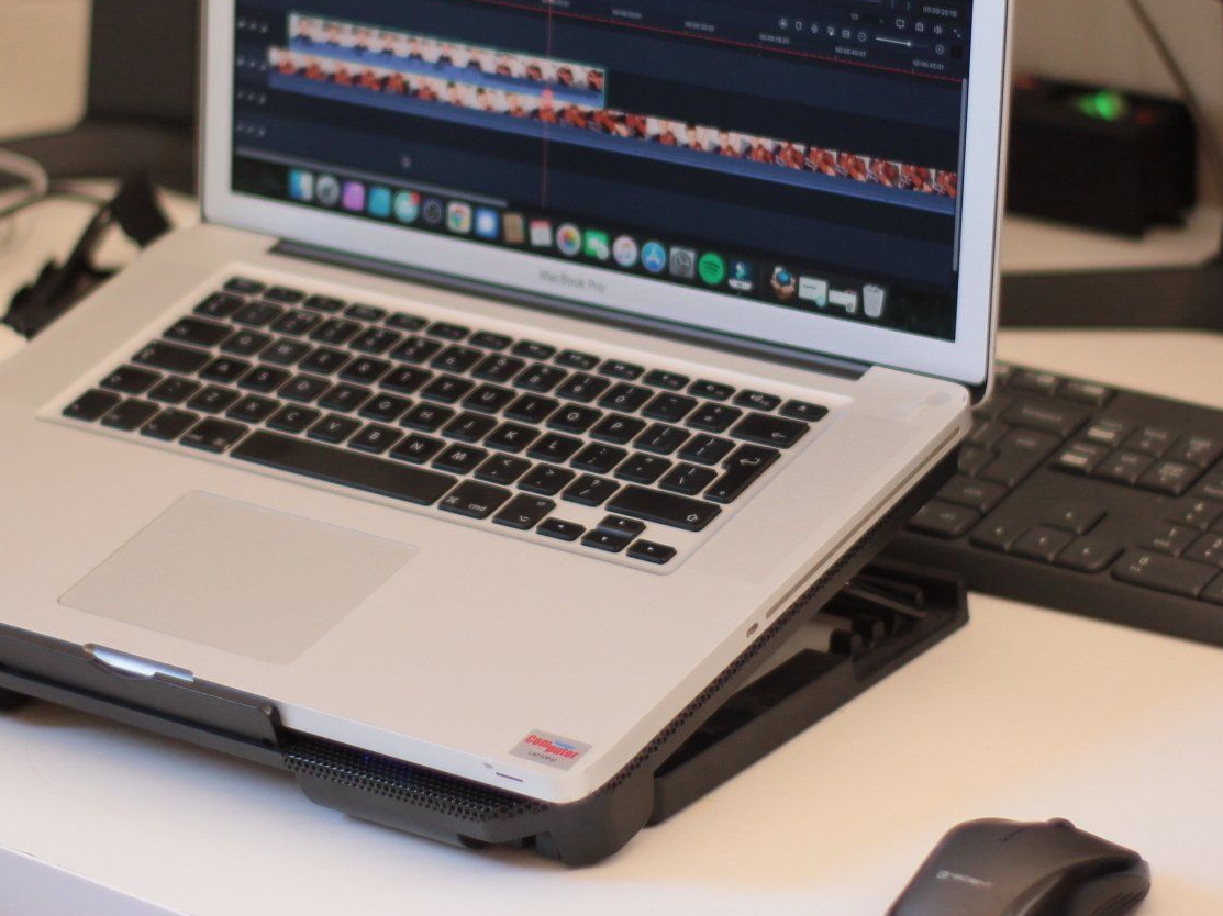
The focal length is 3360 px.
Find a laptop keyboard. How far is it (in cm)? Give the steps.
Pixel: (454, 416)
Edge pixels: (80, 391), (770, 467)
Size in the image = sqrt((770 - 80)**2 + (467 - 391)**2) = 694 px
True size ~ 26.1 cm
Distance from the camera = focal length * true size / size in the image = 3360 * 26.1 / 694 = 126.4 cm
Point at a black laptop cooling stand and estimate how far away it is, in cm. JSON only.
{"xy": [443, 804], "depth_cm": 110.2}
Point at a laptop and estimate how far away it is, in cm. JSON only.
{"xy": [517, 214], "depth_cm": 133.0}
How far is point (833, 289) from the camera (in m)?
1.265
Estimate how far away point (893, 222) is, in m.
1.248
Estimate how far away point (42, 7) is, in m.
1.879
